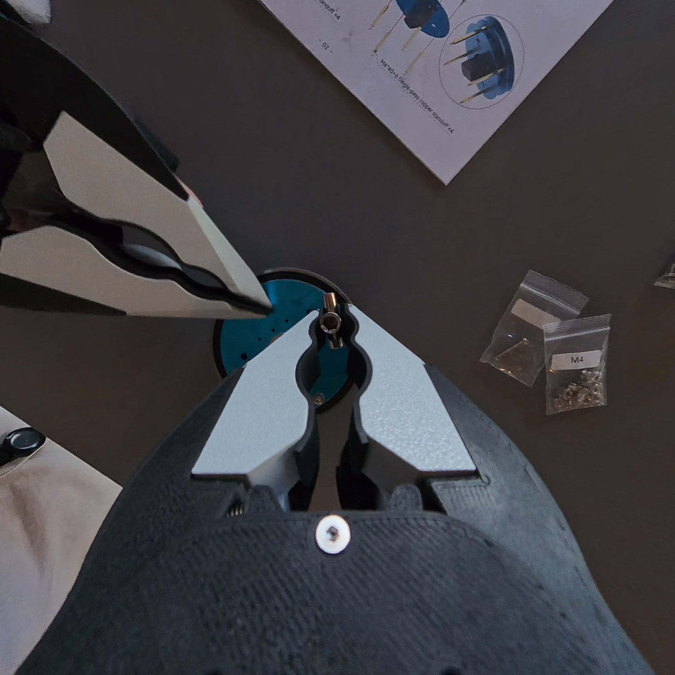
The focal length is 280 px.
Input: What's the camera's distance to the spot at pixel (62, 408)? Roughly is fine.
Output: 21 centimeters
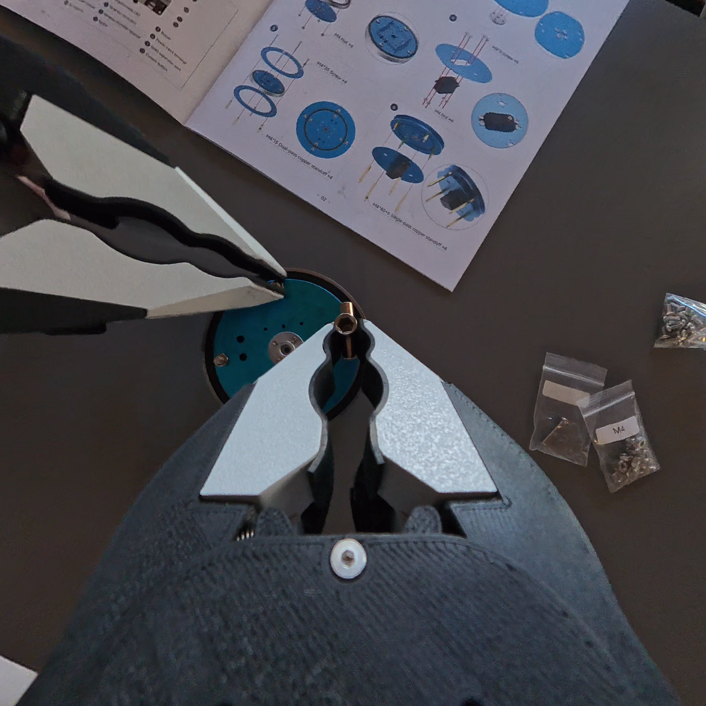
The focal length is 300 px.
Input: What's the camera's distance to the spot at pixel (224, 343)? Roughly is fine.
Output: 16 centimeters
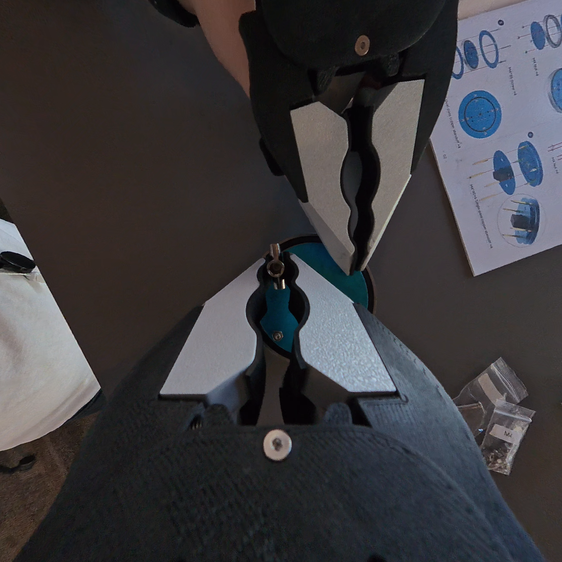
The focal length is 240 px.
Input: What's the camera's distance to the spot at pixel (212, 294)? Roughly is fine.
Output: 19 centimeters
